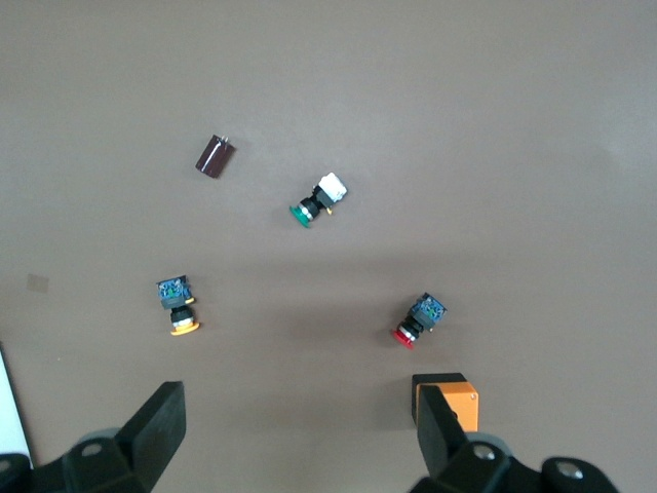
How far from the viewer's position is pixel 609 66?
21.17 inches

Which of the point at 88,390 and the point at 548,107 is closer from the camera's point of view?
the point at 548,107

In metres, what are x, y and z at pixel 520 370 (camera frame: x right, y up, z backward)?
(0.286, -0.184, -0.594)

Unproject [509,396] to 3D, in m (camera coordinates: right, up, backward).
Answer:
(0.272, -0.226, -0.600)

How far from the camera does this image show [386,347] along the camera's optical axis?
1.927ft

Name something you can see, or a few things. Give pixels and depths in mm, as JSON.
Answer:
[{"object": "button", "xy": [177, 304], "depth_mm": 545}]

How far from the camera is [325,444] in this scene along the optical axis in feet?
1.993

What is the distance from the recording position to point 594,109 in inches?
21.45

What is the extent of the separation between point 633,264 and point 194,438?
2.311 ft

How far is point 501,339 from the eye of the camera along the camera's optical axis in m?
0.587

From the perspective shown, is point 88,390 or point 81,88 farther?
point 88,390

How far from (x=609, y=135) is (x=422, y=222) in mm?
287

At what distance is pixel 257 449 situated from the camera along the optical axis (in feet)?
1.993

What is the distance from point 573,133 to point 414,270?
292 millimetres

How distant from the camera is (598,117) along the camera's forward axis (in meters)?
0.546

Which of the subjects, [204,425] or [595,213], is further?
[204,425]

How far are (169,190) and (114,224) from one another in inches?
3.70

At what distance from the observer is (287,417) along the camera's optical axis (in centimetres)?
60.1
